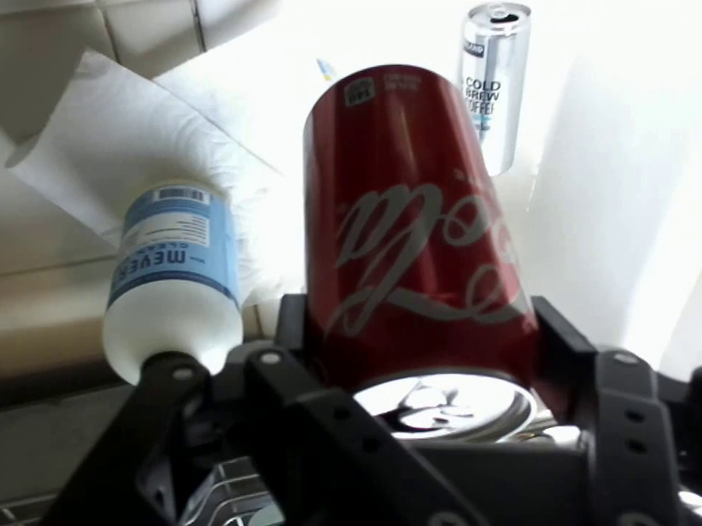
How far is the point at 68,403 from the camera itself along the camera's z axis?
0.353 meters

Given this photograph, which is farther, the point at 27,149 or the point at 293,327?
the point at 27,149

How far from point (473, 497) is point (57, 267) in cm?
33.5

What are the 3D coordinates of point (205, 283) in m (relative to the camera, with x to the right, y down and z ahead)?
(-0.070, 0.010, 0.252)

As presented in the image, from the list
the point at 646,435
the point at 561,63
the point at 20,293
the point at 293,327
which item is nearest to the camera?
the point at 646,435

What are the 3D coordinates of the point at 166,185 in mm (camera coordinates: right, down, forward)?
(-107, -45, 305)

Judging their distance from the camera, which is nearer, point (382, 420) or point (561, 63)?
point (382, 420)

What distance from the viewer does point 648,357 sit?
558 millimetres

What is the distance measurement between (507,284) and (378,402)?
0.044m

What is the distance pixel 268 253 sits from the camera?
1.214ft

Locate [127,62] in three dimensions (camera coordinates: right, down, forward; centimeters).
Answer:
(-11.8, -10.6, 27.6)

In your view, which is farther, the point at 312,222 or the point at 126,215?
the point at 126,215

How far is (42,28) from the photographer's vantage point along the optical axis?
0.845 ft

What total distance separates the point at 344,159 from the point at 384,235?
0.034m

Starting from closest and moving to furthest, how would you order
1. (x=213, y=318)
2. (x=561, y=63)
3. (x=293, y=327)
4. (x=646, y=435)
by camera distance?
(x=646, y=435), (x=293, y=327), (x=213, y=318), (x=561, y=63)

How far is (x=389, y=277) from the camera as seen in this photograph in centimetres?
13.5

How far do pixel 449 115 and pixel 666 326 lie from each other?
0.455 m

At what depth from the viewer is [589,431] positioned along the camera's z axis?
99 mm

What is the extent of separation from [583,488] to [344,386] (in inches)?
2.20

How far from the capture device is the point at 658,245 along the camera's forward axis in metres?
0.482

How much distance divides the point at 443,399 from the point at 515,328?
0.082 ft

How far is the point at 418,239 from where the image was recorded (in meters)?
0.140

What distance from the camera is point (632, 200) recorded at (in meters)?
0.501
